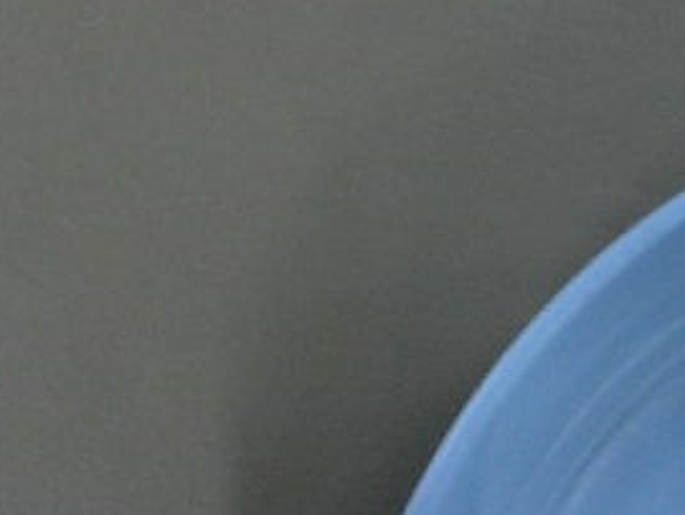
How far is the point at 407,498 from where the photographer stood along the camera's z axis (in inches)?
6.80

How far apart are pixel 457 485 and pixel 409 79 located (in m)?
0.059

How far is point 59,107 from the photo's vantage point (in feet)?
0.556

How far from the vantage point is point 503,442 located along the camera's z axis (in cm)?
15.7

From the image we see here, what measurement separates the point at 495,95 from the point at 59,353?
74 mm

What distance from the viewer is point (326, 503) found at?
17.2 centimetres

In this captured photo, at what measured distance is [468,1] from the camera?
176 mm

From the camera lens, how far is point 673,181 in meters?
0.178

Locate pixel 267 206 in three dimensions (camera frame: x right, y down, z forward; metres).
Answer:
(-0.011, -0.007, 0.172)

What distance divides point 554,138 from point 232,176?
1.91 inches

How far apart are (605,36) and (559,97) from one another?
0.48 inches

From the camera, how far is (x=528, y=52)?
0.176 m

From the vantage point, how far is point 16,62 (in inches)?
6.66

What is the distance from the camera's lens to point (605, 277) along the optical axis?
0.154m

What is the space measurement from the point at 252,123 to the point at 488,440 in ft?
0.185

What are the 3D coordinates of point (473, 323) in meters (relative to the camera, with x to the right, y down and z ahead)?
(0.019, 0.010, 0.174)

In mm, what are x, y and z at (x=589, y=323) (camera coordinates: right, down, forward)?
(33, 9, 156)

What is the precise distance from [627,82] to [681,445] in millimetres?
54
